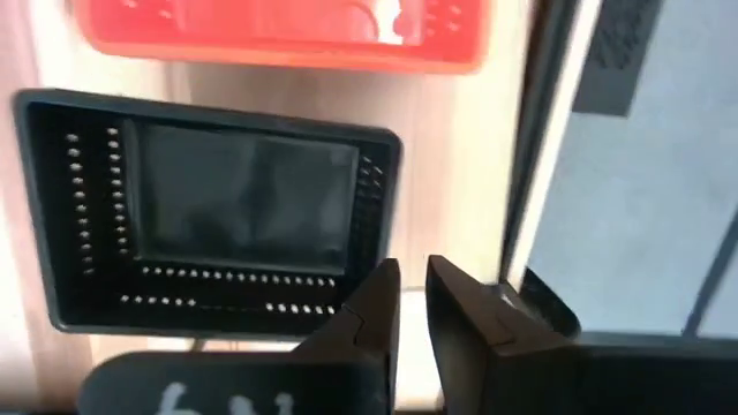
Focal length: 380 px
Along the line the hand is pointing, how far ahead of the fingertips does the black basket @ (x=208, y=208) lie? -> approximately 0.149 m
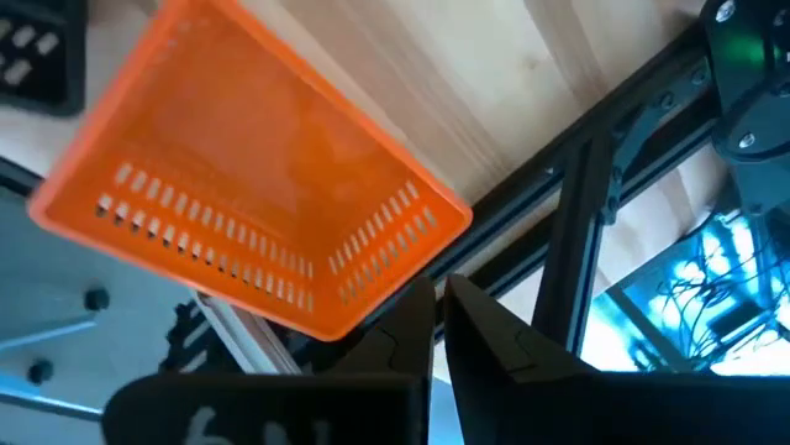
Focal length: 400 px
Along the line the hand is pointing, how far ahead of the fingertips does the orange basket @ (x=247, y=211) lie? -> approximately 0.130 m
